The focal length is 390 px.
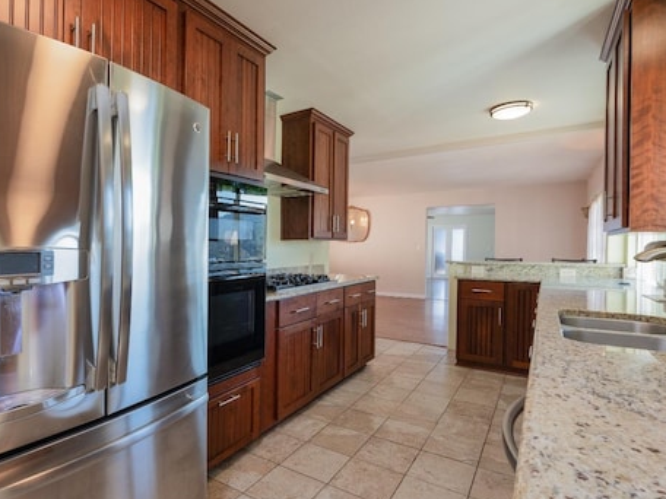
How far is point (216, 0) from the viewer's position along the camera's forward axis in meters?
1.96

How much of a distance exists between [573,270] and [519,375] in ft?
3.81

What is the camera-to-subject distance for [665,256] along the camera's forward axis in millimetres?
1624

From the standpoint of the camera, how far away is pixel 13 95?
0.85 meters

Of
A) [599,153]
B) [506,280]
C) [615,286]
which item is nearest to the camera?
[615,286]

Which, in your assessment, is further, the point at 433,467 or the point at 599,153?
the point at 599,153

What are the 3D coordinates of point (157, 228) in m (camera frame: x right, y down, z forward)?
(-0.59, -0.07, 1.22)

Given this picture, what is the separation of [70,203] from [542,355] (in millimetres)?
1360

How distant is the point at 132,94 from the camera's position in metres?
1.13

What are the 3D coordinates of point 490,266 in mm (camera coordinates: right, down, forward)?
(1560, 178, 4182)

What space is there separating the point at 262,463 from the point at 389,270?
7.47m

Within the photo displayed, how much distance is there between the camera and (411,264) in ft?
29.7

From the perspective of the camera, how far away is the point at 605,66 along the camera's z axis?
2.92m

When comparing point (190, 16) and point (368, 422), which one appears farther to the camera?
point (368, 422)

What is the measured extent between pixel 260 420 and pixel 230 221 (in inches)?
46.8

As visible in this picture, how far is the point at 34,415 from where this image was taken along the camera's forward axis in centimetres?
88

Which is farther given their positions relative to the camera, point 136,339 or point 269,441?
point 269,441

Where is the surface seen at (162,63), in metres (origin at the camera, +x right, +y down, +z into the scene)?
(-0.79, -0.85, 1.71)

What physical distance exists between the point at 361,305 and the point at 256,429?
165 centimetres

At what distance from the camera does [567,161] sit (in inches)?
234

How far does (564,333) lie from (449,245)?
25.5ft

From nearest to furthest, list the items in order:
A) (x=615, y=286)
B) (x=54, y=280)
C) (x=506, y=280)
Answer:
(x=54, y=280) < (x=615, y=286) < (x=506, y=280)

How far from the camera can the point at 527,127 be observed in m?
4.43
